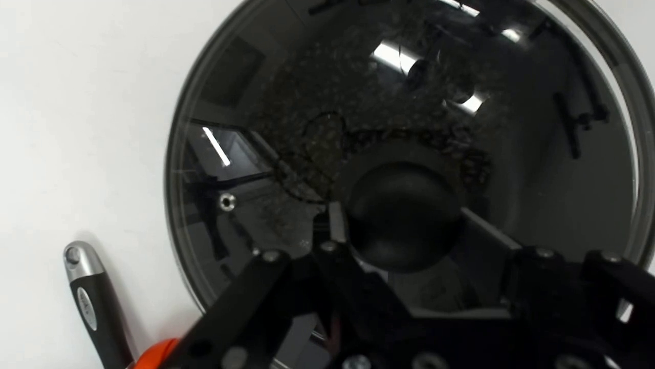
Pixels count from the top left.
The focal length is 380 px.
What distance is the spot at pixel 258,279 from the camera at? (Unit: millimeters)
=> About 108 millimeters from the camera.
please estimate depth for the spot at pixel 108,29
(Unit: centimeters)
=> Looks like 31.6 centimeters.
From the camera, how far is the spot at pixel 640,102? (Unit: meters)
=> Estimated at 0.197 meters.
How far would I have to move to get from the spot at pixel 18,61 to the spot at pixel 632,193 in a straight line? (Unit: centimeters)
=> About 46.2 centimeters, straight-line.
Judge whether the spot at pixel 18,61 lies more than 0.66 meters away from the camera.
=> nope
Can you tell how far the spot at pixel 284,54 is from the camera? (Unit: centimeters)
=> Somewhere near 26.7 centimeters.
